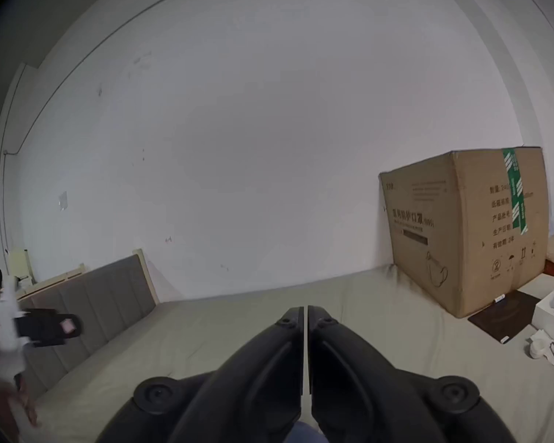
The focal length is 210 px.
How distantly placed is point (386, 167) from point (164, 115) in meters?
1.36

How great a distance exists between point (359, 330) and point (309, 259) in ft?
1.79

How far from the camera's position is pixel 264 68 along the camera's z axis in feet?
3.29

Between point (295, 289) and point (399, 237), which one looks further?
point (295, 289)

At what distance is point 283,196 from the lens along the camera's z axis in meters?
1.06

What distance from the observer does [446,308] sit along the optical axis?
481 mm

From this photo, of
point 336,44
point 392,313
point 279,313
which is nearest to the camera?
point 392,313

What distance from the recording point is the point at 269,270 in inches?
43.77

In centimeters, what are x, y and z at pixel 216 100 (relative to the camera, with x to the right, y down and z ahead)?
(-36.9, -69.6, 105.9)

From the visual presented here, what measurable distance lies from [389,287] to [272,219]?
65.8cm

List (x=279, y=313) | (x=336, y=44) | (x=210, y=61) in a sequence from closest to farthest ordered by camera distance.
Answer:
(x=279, y=313) → (x=336, y=44) → (x=210, y=61)

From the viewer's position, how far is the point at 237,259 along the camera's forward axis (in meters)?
1.13

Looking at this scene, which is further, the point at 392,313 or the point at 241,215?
the point at 241,215

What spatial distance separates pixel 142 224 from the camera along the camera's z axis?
1204mm

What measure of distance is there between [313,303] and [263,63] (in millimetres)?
1310

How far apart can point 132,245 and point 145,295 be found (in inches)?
13.94

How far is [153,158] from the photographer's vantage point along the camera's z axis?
114.8cm

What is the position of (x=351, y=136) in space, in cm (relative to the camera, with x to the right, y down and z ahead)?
(37.9, -44.5, 97.9)

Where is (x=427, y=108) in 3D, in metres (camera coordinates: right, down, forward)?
(0.854, -0.677, 0.881)

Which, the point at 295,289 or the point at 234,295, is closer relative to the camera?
the point at 295,289

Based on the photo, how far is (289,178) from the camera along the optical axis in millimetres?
1049

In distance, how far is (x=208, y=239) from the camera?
3.754ft

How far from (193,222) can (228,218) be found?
21.9cm
